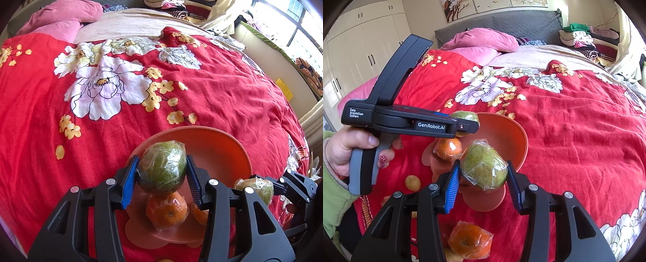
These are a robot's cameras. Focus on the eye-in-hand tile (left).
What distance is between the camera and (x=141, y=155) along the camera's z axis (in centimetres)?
12.6

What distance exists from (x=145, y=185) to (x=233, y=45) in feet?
4.97

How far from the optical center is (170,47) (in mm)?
255

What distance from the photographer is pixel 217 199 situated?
6.0cm

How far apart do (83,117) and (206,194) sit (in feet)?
0.54

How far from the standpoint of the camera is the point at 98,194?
0.06m

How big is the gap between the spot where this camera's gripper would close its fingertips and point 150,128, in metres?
0.05

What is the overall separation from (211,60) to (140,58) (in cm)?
19.6

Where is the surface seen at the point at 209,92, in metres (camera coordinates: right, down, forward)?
(0.085, -0.066, 0.204)

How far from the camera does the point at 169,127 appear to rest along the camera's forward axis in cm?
16.2

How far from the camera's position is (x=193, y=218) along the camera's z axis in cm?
11.1

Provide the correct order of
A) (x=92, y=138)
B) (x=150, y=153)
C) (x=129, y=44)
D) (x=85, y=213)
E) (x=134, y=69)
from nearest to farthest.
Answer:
(x=85, y=213)
(x=150, y=153)
(x=92, y=138)
(x=134, y=69)
(x=129, y=44)

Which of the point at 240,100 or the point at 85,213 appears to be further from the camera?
the point at 240,100

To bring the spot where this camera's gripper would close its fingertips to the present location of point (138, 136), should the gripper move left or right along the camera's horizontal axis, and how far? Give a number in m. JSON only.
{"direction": "left", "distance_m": 0.028}

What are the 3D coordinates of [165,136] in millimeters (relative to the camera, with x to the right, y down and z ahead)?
(5, 8, 136)

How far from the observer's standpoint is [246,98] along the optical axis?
0.739 ft

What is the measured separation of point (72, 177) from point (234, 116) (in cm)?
25.3

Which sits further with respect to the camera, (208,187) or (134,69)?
(134,69)

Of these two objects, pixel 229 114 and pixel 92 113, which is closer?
pixel 92 113

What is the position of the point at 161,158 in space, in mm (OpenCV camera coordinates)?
(0, 24, 98)

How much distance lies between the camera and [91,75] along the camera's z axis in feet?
0.62

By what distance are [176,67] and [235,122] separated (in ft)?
0.48

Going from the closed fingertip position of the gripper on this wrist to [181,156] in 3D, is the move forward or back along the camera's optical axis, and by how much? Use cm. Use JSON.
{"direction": "back", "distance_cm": 2.5}

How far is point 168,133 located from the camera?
0.14 metres

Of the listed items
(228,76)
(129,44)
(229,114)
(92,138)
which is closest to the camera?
(92,138)

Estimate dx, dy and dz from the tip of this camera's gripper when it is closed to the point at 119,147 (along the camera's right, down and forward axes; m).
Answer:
(-0.048, -0.013, 0.007)

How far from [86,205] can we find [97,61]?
271 mm
